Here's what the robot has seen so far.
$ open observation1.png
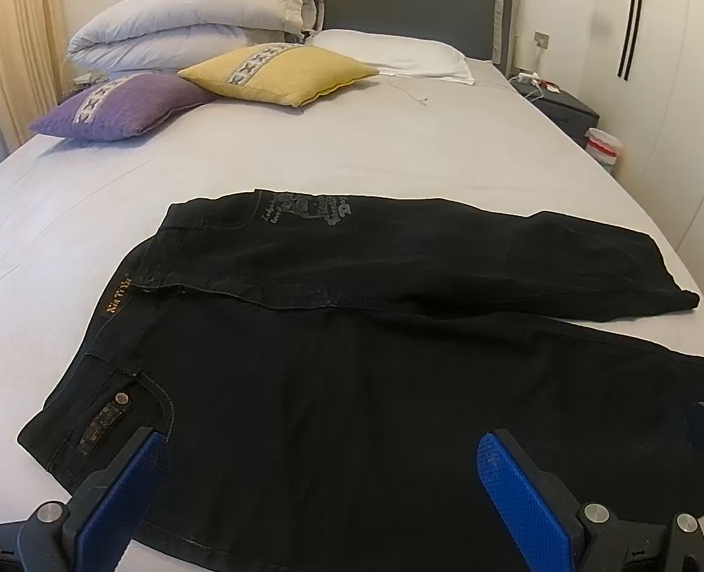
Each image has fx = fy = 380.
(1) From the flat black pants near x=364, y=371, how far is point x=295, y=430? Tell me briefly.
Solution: The distance is about 87 mm.
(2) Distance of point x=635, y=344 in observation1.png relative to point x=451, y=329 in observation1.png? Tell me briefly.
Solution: Estimated: 271 mm.
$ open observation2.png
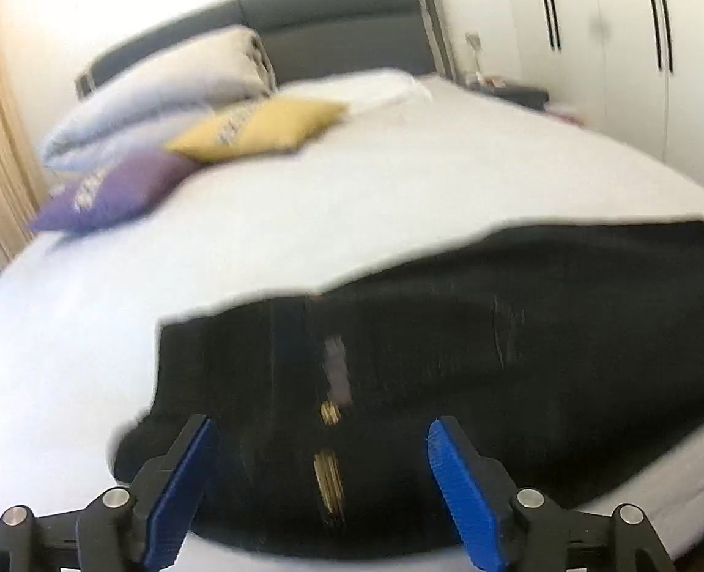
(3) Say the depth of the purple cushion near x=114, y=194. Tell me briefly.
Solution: It's about 897 mm away.
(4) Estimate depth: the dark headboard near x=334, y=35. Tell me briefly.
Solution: Around 1958 mm.
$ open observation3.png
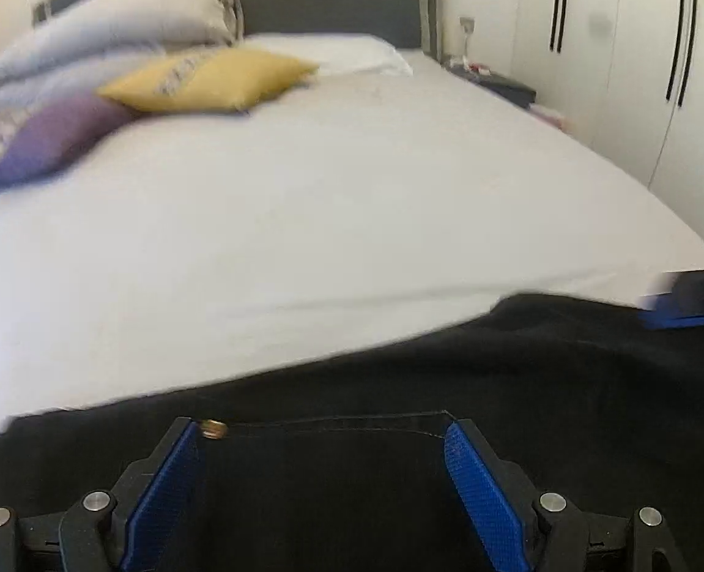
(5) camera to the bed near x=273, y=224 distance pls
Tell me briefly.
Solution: It's 437 mm away.
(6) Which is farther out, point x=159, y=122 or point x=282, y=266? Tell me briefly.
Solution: Point x=159, y=122 is deeper.
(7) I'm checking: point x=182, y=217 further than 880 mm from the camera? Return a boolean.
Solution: false
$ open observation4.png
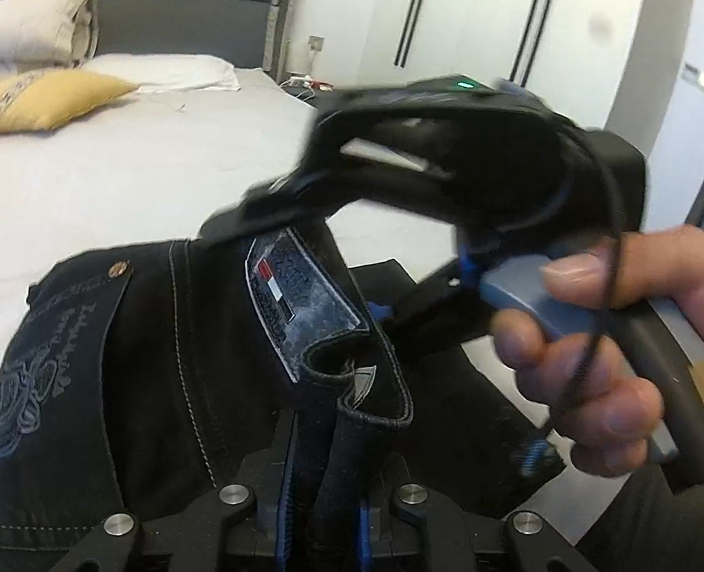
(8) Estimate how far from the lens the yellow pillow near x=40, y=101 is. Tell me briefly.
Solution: The depth is 608 mm.
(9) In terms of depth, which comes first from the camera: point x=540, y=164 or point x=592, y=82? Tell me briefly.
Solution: Closer: point x=540, y=164
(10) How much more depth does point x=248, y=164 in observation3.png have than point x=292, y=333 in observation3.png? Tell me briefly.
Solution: About 293 mm.
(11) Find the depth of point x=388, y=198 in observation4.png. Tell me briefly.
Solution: Estimated at 134 mm.
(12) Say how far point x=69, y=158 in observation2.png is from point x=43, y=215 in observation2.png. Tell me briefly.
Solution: Estimated: 776 mm.
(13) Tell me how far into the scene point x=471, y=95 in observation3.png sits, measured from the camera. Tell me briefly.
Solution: Somewhere near 1224 mm.
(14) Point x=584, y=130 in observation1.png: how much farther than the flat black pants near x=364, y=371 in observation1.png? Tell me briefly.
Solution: It's 1675 mm deeper.
